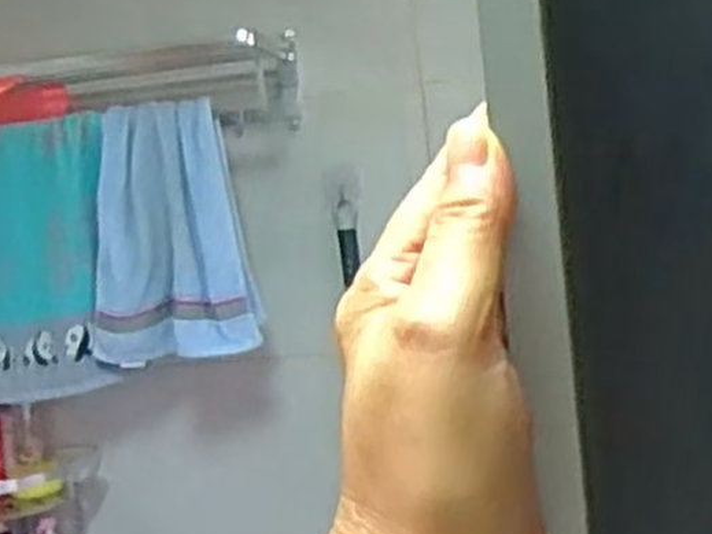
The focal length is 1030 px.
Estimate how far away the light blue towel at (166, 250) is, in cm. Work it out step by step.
Opposite edges: (147, 103), (180, 360)
True size ~ 36.5 cm
Apparent size = sqrt((180 - 147)**2 + (360 - 103)**2) = 259 px
Depth = focal length * true size / apparent size = 1030 * 36.5 / 259 = 145.2 cm
